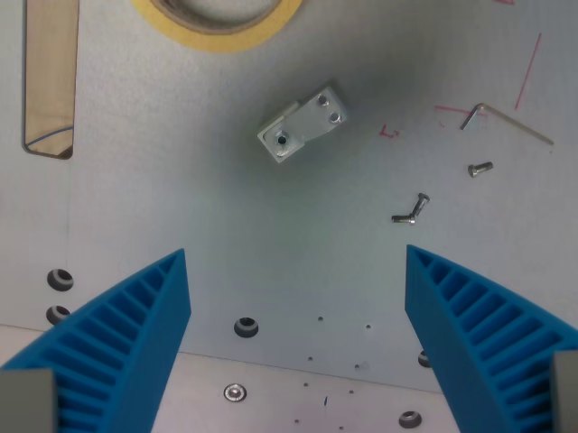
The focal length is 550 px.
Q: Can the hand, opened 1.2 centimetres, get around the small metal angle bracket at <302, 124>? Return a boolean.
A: False
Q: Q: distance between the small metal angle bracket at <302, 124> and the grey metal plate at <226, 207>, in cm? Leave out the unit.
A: 7.0
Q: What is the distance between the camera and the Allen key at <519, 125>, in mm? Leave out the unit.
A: 302
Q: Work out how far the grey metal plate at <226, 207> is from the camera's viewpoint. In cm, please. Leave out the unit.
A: 32.0
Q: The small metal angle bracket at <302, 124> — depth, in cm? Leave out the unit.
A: 28.5
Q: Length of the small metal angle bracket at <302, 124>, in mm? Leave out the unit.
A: 47
